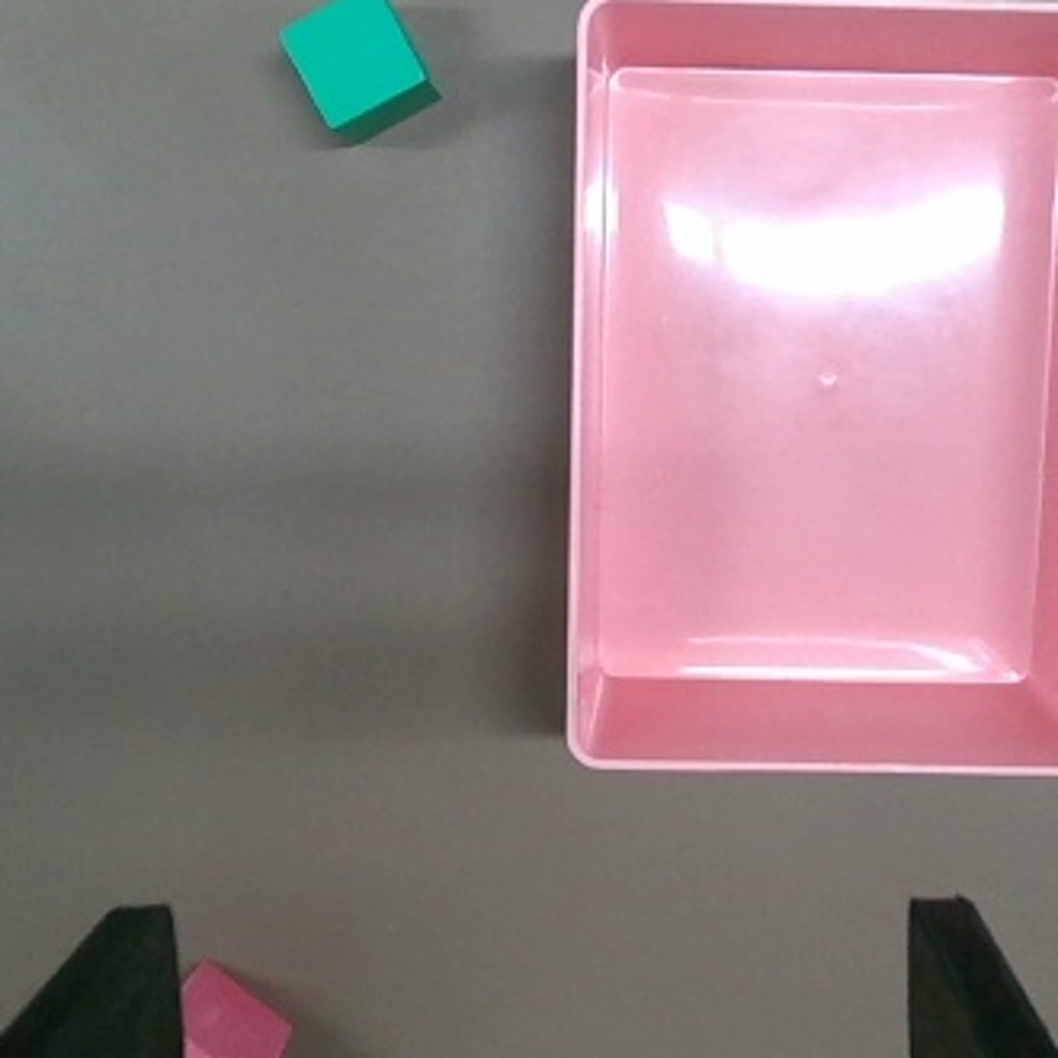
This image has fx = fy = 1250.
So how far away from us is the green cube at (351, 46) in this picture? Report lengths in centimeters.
54 centimeters
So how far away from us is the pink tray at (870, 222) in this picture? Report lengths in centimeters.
60 centimeters
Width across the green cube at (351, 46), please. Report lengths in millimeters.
51 millimeters
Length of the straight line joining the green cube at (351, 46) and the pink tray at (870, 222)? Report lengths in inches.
10 inches
